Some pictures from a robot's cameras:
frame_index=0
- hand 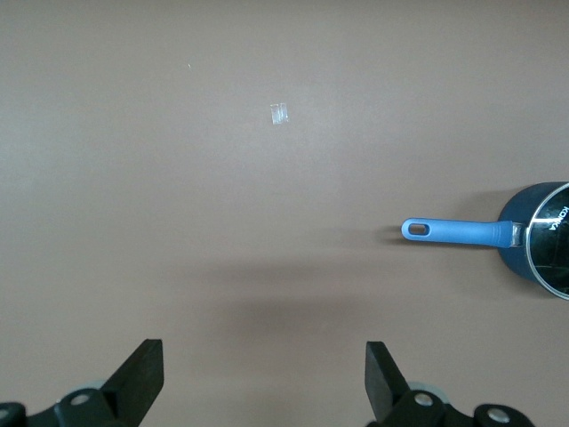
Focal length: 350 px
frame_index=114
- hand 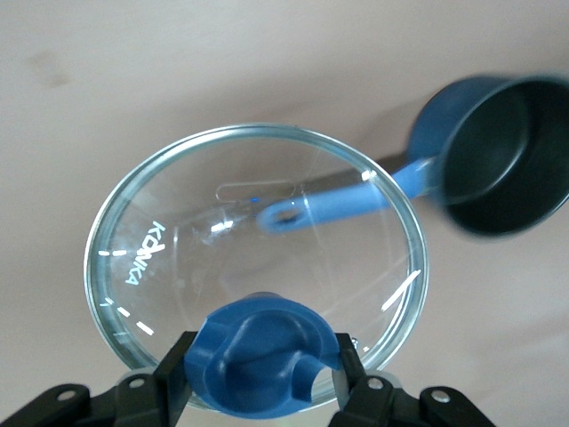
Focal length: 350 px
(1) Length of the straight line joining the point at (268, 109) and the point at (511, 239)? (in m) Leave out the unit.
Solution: 0.388
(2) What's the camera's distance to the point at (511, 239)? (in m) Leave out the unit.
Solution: 0.486
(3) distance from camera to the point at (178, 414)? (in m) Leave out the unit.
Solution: 0.133
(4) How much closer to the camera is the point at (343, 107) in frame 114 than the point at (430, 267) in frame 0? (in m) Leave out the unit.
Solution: 0.177
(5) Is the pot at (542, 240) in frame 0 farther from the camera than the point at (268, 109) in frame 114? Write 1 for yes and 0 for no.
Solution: 1
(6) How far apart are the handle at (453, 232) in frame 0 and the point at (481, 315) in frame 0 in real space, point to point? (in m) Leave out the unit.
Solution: 0.197
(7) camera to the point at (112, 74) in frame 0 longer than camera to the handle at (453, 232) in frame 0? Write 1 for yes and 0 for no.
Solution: 1
